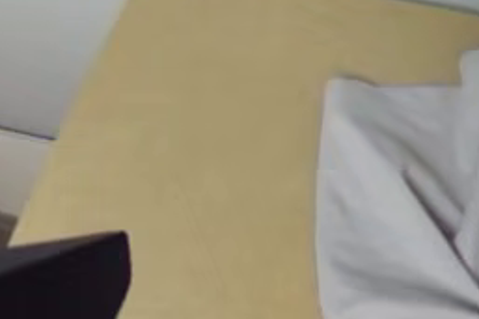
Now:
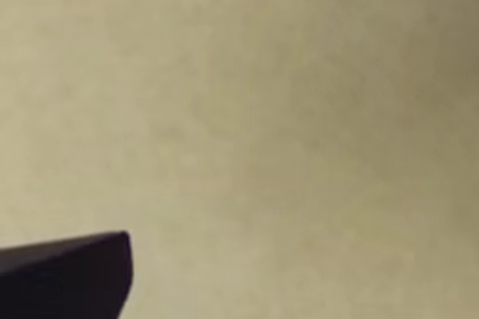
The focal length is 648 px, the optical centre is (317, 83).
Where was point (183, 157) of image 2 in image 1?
[261, 141]
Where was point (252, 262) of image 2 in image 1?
[300, 185]
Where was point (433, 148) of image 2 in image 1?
[385, 132]
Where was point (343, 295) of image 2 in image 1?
[346, 198]
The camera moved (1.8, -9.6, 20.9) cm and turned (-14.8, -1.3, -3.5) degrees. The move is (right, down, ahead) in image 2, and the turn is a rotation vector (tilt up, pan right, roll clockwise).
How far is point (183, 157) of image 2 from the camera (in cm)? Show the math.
Same point in image 1: (261, 141)
Lens distortion: small
With the camera's turn undone = (261, 141) rotated by (14.8, 1.3, 3.5) degrees = (277, -31)
Disparity in y = -31 − 157 = -188 px
Pixels from centre = -31 − 83 = -114 px
Depth = (focal length × move down − pixels from centre × move ahead) ÷ disparity = (648 × (-9.6) − (-114) × 20.9) ÷ (-188) = (-6220.8 − (-2382.6)) ÷ (-188) = -3838.2 ÷ (-188) = 20.4 cm
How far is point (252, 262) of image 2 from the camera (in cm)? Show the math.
Same point in image 1: (300, 185)
Lens distortion: too large to triangulate
Depth by eye ≈ 19.4 cm
